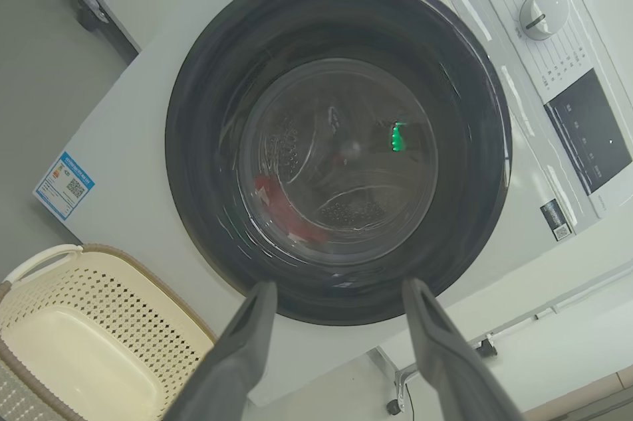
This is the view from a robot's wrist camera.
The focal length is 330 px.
Q1. Estimate how far from the lens the blue sticker is. Roughly is fine.
A1. 18 inches

Q2. What gripper opening do I need for the blue sticker? Roughly is fine.
A2. 2 inches

